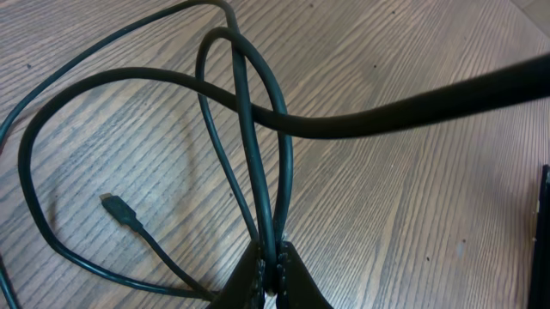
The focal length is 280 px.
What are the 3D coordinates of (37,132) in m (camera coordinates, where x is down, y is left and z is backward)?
(-0.016, 0.171, -0.198)

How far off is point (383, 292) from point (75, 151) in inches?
11.30

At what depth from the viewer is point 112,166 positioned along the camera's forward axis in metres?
0.21

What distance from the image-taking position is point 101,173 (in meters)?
0.21

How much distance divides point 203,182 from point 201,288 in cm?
8.1

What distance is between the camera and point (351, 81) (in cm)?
34.3

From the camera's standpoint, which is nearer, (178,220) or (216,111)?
(178,220)

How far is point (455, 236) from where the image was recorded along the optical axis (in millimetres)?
316

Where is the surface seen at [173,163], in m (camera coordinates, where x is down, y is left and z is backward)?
(0.007, 0.084, -0.229)

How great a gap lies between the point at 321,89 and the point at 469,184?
0.23m

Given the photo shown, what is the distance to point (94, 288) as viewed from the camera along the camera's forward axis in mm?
182

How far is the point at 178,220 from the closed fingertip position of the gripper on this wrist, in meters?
0.14

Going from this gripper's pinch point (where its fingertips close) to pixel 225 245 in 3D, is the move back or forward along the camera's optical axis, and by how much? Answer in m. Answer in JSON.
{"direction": "forward", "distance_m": 0.127}

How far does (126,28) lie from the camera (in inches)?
10.10

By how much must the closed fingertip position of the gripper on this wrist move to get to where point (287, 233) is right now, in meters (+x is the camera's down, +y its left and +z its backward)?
(0.035, -0.011, -0.149)

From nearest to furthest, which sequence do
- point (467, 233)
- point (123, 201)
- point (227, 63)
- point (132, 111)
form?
point (123, 201) → point (132, 111) → point (227, 63) → point (467, 233)

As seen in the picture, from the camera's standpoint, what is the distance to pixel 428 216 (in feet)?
1.02

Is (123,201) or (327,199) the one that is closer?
(123,201)

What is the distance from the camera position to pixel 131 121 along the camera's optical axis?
22.9 cm

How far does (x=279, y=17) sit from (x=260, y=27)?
3.4 centimetres

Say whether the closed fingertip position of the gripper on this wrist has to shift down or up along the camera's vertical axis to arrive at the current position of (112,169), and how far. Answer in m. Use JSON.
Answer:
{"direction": "up", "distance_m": 0.023}

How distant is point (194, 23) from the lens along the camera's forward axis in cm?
28.7

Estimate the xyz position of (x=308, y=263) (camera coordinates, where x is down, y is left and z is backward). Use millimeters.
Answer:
(95, -29, -242)

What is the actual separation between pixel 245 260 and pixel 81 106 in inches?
8.44

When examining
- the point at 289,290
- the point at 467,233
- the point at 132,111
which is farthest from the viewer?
the point at 467,233

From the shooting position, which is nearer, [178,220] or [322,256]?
[178,220]

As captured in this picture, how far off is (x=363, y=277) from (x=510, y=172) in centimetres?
30.8
